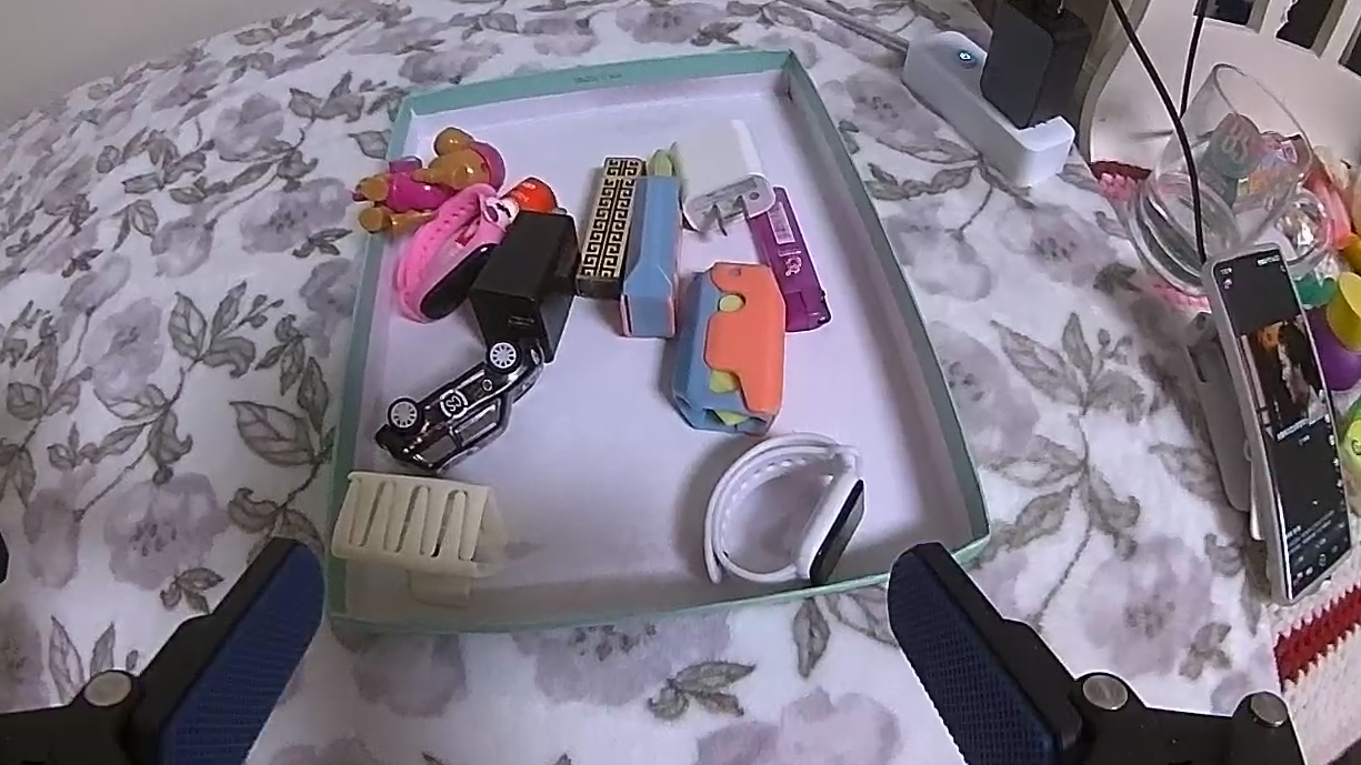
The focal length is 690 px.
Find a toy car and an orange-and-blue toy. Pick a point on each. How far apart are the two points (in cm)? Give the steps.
Toy car: pixel (430, 431), depth: about 24.5 cm
Orange-and-blue toy: pixel (727, 385), depth: about 25.4 cm
Difference across the image: about 11.1 cm
Depth difference = 25.4 - 24.5 = 0.9 cm
Distance = sqrt(difference across the image^2 + depth difference^2) = sqrt(11.1^2 + 0.9^2) = 11.1 cm
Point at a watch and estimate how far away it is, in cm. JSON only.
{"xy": [838, 511], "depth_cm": 20.5}
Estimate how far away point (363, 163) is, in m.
0.39
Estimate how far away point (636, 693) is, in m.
0.21
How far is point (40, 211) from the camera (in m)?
0.43
